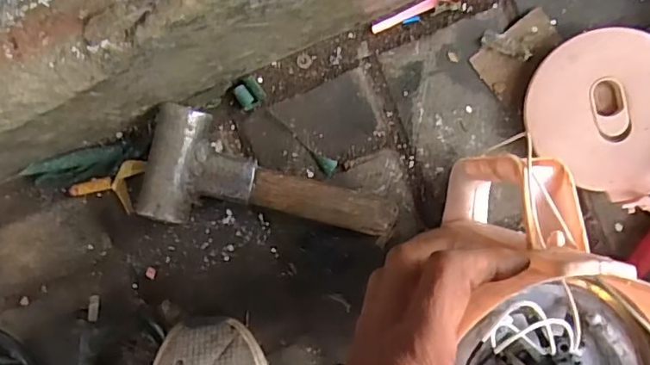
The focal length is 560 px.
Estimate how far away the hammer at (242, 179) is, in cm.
44.2
